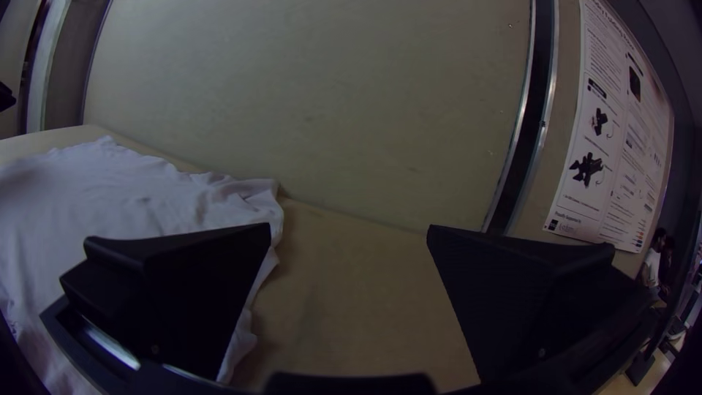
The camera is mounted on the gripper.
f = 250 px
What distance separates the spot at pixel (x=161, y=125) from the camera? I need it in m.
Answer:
0.563
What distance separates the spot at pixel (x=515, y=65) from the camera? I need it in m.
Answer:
0.509
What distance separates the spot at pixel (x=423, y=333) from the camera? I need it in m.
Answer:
0.239
